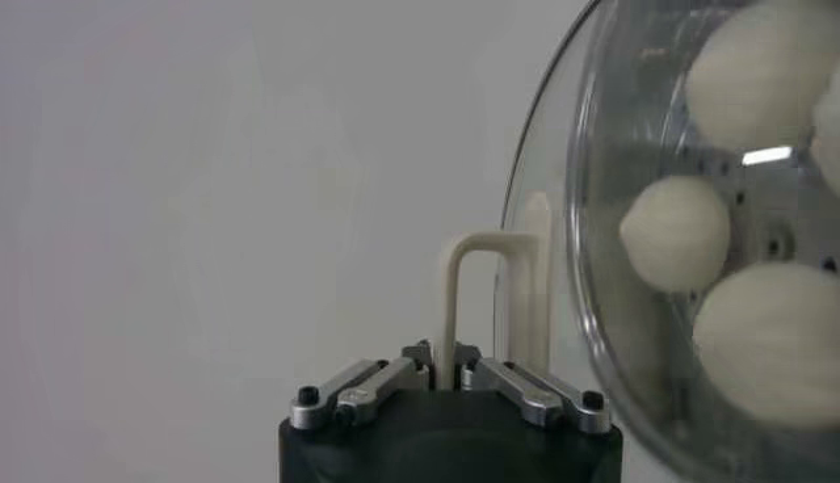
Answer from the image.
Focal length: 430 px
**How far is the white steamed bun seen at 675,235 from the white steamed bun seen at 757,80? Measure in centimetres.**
9.3

